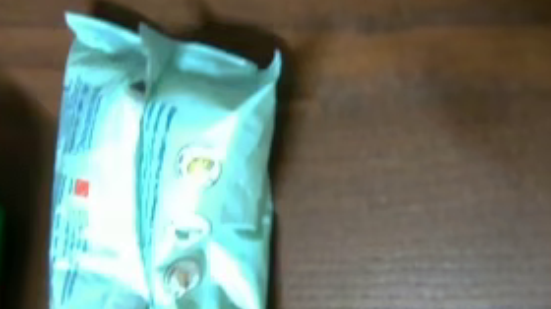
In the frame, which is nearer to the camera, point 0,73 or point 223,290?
point 223,290

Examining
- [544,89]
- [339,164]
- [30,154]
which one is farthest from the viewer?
[30,154]

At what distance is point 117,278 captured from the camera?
0.199 meters

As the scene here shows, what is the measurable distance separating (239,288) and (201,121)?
5.1cm

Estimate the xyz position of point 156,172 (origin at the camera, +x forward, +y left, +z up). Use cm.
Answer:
(18.4, 3.1, -0.5)

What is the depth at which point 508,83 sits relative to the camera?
0.555 ft

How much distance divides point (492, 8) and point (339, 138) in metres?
0.057

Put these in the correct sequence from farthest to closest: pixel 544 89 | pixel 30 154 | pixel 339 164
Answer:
pixel 30 154 > pixel 339 164 > pixel 544 89

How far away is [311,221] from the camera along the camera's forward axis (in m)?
0.196

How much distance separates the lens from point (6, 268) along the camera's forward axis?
25.0 centimetres

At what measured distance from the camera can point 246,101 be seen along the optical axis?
0.176 meters

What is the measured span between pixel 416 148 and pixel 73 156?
0.101 metres

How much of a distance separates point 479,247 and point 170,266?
0.289 ft

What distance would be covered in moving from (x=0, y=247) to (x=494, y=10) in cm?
17.7

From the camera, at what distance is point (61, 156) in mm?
209

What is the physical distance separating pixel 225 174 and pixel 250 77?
0.091ft

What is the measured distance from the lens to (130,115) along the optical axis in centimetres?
19.1

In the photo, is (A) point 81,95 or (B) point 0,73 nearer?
(A) point 81,95

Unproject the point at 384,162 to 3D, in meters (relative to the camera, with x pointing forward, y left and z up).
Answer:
(0.186, -0.032, -0.002)

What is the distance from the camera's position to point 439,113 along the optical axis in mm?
178

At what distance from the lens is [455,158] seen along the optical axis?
6.94 inches

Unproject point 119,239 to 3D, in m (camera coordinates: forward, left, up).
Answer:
(0.197, 0.044, -0.025)

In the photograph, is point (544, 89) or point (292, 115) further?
point (292, 115)
